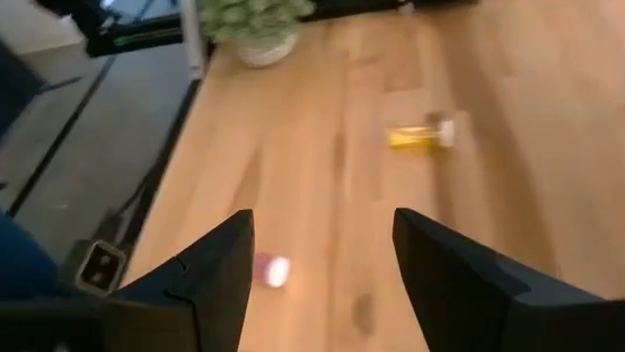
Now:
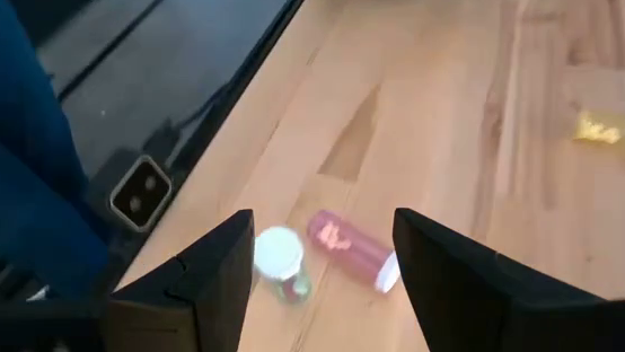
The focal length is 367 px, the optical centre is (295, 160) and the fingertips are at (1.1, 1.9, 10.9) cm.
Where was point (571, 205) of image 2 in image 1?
[391, 195]
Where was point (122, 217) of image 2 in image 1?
[90, 287]
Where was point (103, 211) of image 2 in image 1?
[74, 288]
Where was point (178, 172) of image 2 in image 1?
[127, 244]
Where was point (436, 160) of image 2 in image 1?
[304, 187]
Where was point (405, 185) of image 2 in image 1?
[286, 211]
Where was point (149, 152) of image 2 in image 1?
[100, 238]
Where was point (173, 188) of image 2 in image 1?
[126, 257]
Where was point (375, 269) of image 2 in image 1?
[266, 272]
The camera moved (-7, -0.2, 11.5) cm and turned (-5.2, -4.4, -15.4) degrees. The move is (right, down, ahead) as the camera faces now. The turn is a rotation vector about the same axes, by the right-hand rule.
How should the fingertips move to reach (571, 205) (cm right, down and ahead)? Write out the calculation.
Same point in image 1: (391, 195)
Lens distortion: small
Without the rotation = (391, 195) rotated by (5.2, 4.4, 15.4) degrees = (412, 191)
Disparity in x = 412 − 571 = -159 px
Pixels from centre = 412 − 295 = 117 px
Depth = (focal length × move right − pixels from centre × move ahead) / disparity = (367 × (-7) − 117 × 11.5) / (-159) = (-2569 − 1345.5) / (-159) = -3914.5 / (-159) = 24.6 cm
Right of the camera ≈ 18.8 cm
Down from the camera ≈ 3.1 cm
From the fingertips = (right, down, depth) − fingertips = (18.8, 3.1, 24.6) − (1.1, 1.9, 10.9) = (17.7, 1.2, 13.7) cm
Between the fingers? no
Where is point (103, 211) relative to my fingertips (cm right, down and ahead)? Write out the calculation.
Same point in image 1: (74, 288)
Lens distortion: small
Without the rotation = (74, 288) rotated by (5.2, 4.4, 15.4) degrees = (95, 192)
Disparity in y = 192 − 211 = -19 px
Pixels from centre = 192 − 160 = 32 px
Depth = (focal length × move down − pixels from centre × move ahead) / disparity = (367 × (-0.2) − 32 × 11.5) / (-19) = (-73.4 − 368) / (-19) = -441.4 / (-19) = 23.2 cm
Right of the camera ≈ -12.3 cm
Down from the camera ≈ 3.3 cm
From the fingertips = (right, down, depth) − fingertips = (-12.3, 3.3, 23.2) − (1.1, 1.9, 10.9) = (-13.4, 1.4, 12.3) cm
Between the fingers? no
